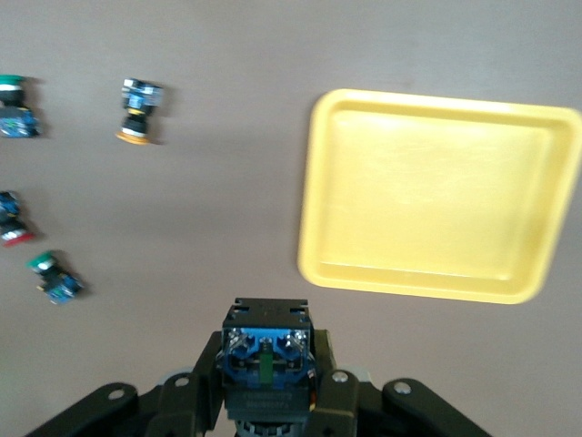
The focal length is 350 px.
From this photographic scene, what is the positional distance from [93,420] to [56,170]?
511 mm

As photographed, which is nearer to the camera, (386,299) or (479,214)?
(479,214)

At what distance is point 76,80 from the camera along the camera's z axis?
1.520 ft

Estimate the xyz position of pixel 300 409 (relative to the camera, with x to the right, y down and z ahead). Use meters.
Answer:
(0.003, 0.068, 0.127)

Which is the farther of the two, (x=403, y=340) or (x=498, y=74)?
(x=403, y=340)

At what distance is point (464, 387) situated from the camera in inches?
22.08

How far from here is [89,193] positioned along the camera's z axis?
1.665ft

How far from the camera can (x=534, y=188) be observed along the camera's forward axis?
465 mm

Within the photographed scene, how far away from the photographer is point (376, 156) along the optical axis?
1.531ft

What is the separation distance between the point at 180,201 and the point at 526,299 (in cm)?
52.5

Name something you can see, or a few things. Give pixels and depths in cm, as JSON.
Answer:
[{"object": "yellow-capped button", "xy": [139, 111], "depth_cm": 43.9}, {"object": "yellow tray", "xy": [436, 195], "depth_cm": 47.7}, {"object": "black-and-blue button", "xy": [265, 356], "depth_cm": 12.6}]

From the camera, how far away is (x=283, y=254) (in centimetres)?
51.5

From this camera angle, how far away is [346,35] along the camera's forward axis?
0.428m

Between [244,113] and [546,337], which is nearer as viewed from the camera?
[244,113]

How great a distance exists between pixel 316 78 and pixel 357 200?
0.552 feet

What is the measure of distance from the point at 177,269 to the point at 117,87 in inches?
10.45

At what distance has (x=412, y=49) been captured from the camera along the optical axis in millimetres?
428

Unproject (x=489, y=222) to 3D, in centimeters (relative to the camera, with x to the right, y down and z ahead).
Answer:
(27.1, 0.4, 48.3)
